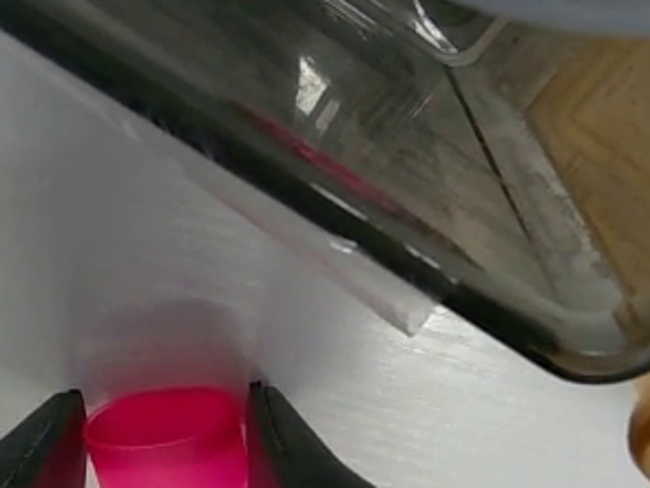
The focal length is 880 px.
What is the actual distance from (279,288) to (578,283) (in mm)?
74

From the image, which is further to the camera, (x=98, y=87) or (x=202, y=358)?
(x=202, y=358)

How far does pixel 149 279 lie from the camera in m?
0.138

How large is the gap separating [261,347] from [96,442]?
3.2 cm

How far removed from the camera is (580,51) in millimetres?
121

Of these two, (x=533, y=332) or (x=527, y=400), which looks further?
(x=527, y=400)

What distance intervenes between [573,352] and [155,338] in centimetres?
8.9

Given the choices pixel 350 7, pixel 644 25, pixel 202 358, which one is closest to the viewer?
pixel 644 25

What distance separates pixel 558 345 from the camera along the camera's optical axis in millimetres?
68

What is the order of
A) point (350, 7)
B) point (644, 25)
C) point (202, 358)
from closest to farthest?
point (644, 25)
point (350, 7)
point (202, 358)

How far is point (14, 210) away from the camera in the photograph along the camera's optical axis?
13.1 centimetres

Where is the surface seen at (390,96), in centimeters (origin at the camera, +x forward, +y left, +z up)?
(12.3, -0.8, 2.0)

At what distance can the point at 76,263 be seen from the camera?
0.136 meters

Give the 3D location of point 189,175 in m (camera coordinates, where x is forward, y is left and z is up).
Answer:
(0.129, 0.020, 0.010)

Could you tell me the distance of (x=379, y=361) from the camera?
0.147 metres

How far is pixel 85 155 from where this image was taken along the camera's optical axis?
12.7 centimetres

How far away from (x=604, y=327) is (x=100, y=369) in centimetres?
9.9

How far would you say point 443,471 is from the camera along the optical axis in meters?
0.160

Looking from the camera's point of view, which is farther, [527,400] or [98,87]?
[527,400]

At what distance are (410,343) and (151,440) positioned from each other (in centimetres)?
4.5

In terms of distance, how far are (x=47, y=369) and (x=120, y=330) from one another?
0.052 ft

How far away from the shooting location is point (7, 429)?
0.151 metres

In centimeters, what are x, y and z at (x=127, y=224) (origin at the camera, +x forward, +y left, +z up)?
(13.3, 3.1, 0.3)
